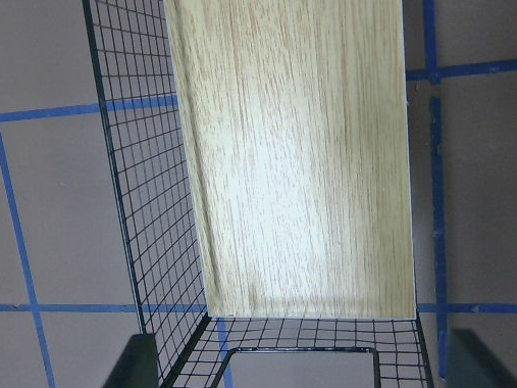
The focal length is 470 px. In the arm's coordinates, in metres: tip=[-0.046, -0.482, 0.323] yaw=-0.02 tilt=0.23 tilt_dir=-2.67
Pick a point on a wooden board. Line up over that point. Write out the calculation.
Wooden board: pixel (289, 131)
Spot straight below the gripper: (331, 195)
Gap right in the picture: about -0.030 m
Gap up in the picture: about 0.048 m
Picture right, in the arm's axes = (cos(yaw), sin(yaw)) = (cos(-0.02), sin(-0.02)) = (1.000, -0.020)
Picture up, in the arm's axes = (-sin(yaw), cos(yaw)) = (0.020, 1.000)
Move = gap right * picture right + gap up * picture up = -0.030 * (1.000, -0.020) + 0.048 * (0.020, 1.000) = (-0.029, 0.049) m
Goal = tip + move = (-0.046, -0.482) + (-0.029, 0.049) = (-0.075, -0.433) m
Distance to move = sqrt((-0.029)^2 + 0.049^2) = 0.057 m
Lined up before the move (within 0.02 m)? 0.057 >= 0.02, so no
